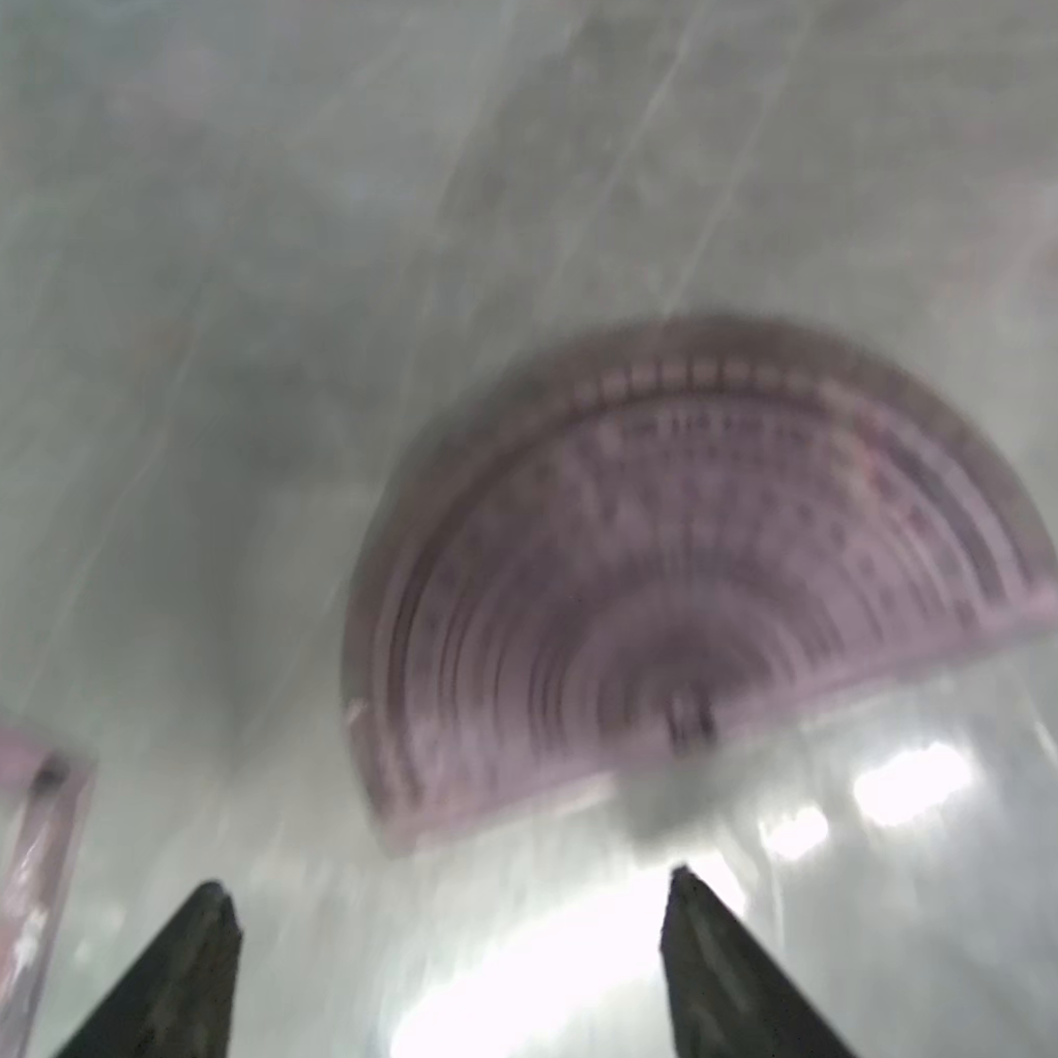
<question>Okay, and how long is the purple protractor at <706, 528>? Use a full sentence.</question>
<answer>The length of the purple protractor at <706, 528> is about 3.7 inches.</answer>
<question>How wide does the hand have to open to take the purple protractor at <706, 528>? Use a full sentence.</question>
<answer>The purple protractor at <706, 528> is roughly 2.3 inches across.</answer>
